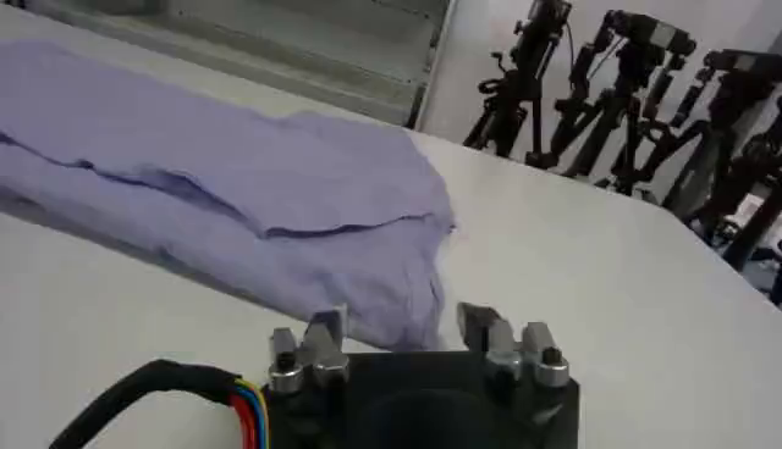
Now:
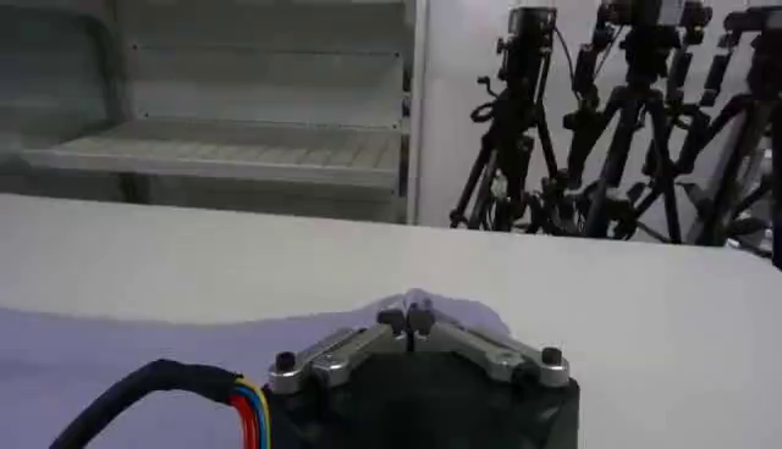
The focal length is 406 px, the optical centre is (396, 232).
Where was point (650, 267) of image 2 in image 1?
[589, 195]
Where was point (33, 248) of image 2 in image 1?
[127, 68]
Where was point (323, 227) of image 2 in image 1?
[353, 115]
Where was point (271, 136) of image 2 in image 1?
[298, 60]
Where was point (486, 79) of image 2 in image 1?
[499, 55]
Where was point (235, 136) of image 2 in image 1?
[265, 51]
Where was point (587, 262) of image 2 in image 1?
[546, 182]
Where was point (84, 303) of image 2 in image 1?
[180, 106]
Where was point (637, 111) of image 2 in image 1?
[617, 112]
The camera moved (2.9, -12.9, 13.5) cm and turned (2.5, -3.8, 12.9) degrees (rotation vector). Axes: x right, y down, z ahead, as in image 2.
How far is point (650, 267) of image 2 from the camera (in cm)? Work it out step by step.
Match in image 1: (589, 195)
Lens distortion: small
Corrected for the turn = (589, 195) rotated by (-2.5, 3.8, -12.9) degrees = (610, 165)
Shift in y = 165 - 267 = -102 px
Pixels from centre = 165 - 232 = -67 px
Depth = (focal length * move down - pixels from centre * move ahead) / shift = (406 * (-12.9) - (-67) * 13.5) / (-102) = (-5237.4 - (-904.5)) / (-102) = -4332.9 / (-102) = 42.5 cm
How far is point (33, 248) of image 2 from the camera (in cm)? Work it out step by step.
Match in image 1: (127, 68)
Lens distortion: small
Corrected for the turn = (127, 68) rotated by (-2.5, 3.8, -12.9) degrees = (141, 152)
Shift in x = 141 - 33 = 108 px
Pixels from centre = 141 - 396 = -255 px
Depth = (focal length * move right - pixels from centre * move ahead) / shift = (406 * 2.9 - (-255) * 13.5) / 108 = (1177.4 - (-3442.5)) / 108 = 4619.9 / 108 = 42.8 cm
